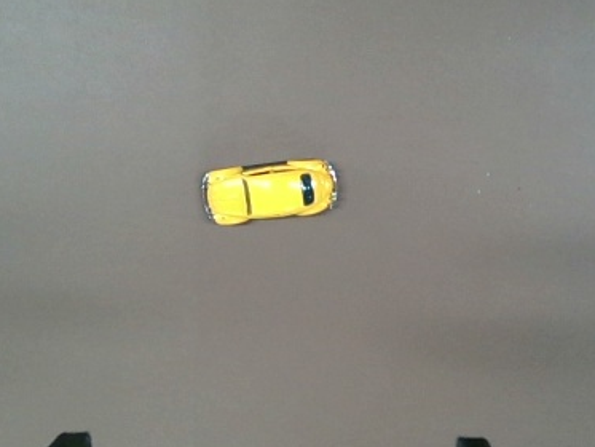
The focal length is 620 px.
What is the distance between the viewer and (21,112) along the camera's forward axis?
1.775 feet

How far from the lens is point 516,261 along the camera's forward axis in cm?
53.0

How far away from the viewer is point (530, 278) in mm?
532

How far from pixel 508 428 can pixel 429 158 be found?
0.845 feet

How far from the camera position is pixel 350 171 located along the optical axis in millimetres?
530

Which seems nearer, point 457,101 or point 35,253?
point 457,101

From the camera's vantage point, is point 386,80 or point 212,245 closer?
point 386,80

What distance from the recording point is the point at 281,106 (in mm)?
525

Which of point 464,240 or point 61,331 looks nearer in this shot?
point 464,240

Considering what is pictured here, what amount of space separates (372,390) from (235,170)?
0.766 ft

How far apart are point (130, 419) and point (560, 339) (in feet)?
1.316

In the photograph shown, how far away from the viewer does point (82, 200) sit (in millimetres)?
550

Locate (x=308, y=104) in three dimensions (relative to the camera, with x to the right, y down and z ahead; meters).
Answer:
(0.010, -0.100, 0.523)

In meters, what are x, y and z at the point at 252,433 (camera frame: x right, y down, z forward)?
(-0.041, 0.195, 0.575)

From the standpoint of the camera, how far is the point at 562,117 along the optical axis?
50.8 cm

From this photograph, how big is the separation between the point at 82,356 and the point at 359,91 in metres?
0.347

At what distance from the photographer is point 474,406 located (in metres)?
0.554

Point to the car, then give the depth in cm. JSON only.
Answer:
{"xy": [270, 193], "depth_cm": 50.1}
